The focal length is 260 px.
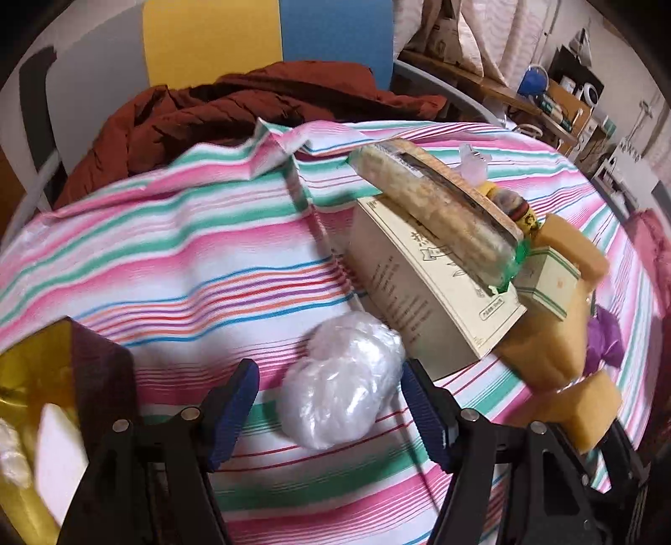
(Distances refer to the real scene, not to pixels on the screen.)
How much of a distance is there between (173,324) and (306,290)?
87 mm

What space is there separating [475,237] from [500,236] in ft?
0.046

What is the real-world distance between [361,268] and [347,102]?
0.304m

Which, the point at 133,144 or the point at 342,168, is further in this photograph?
the point at 133,144

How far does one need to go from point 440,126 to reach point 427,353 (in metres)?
0.286

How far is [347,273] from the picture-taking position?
15.6cm

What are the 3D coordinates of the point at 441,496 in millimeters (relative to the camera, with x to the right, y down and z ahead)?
(61, 112, 98)

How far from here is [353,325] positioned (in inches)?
4.50

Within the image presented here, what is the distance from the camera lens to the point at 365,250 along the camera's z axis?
136 millimetres

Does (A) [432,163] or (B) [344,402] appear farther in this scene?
(A) [432,163]

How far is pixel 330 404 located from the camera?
9.2 centimetres

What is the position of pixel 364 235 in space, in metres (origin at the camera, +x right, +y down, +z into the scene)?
(0.018, -0.030, 0.132)

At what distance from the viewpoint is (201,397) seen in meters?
0.120

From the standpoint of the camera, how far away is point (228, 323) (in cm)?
13.7

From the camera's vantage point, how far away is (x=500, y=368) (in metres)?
0.138

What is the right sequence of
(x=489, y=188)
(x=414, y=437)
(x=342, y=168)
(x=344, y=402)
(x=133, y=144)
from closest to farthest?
1. (x=344, y=402)
2. (x=414, y=437)
3. (x=489, y=188)
4. (x=342, y=168)
5. (x=133, y=144)

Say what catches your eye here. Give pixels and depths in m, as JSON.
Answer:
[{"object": "bag", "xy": [342, 388], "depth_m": 0.094}, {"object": "box", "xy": [428, 294], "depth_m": 0.105}]

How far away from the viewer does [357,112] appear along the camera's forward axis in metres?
0.310
